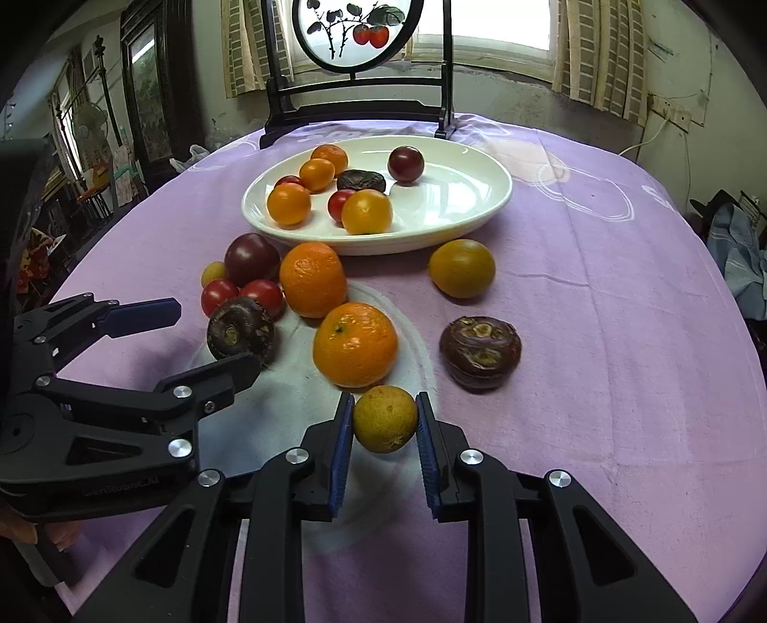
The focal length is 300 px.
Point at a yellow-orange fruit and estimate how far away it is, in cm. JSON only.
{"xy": [461, 267], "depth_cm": 16.7}
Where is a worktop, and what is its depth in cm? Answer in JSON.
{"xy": [623, 335], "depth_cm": 15.7}
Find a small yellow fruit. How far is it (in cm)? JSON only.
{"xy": [384, 420], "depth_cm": 10.1}
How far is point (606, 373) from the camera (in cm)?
14.2
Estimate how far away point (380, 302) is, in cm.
18.6
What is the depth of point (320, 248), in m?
0.16
